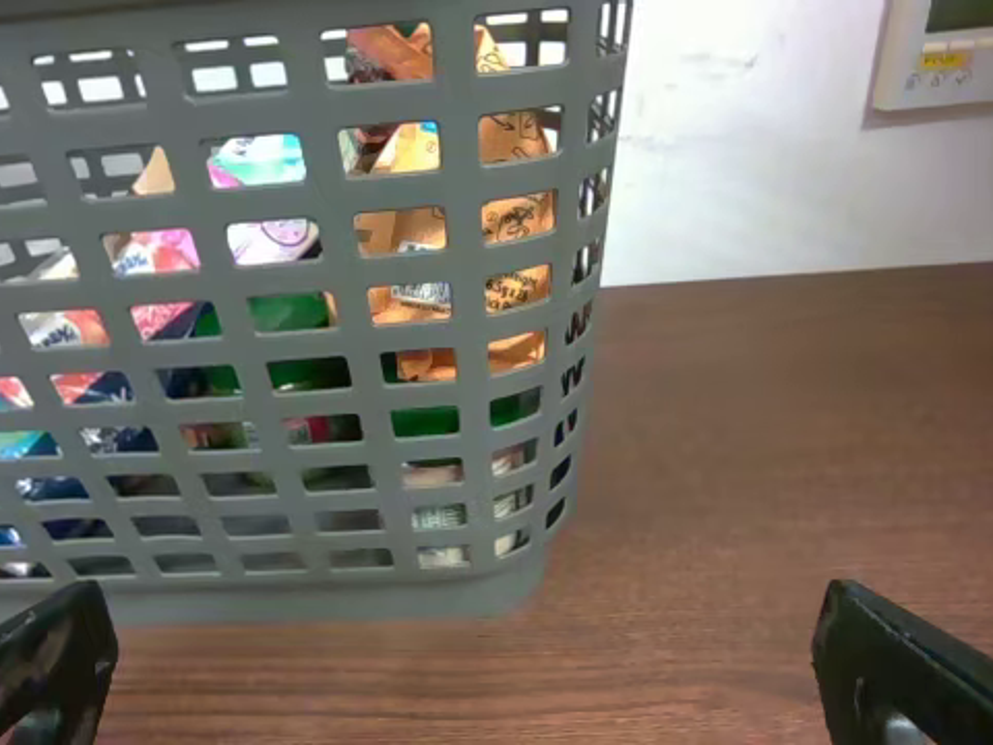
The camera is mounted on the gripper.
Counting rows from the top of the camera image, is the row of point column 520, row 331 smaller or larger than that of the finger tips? smaller
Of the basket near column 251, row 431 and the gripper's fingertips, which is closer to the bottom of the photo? the gripper's fingertips
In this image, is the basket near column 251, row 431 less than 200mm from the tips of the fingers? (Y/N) Y
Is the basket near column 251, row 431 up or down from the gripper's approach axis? down
